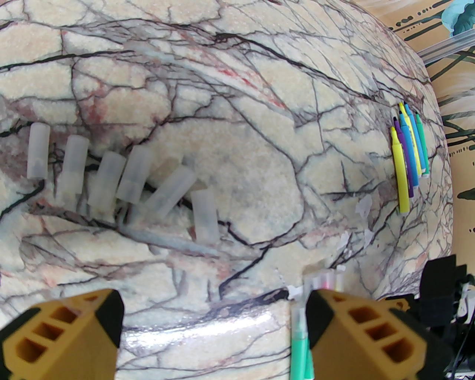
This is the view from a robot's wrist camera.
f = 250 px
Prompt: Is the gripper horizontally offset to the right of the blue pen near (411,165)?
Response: no

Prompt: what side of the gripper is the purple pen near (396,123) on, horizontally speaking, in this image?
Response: right

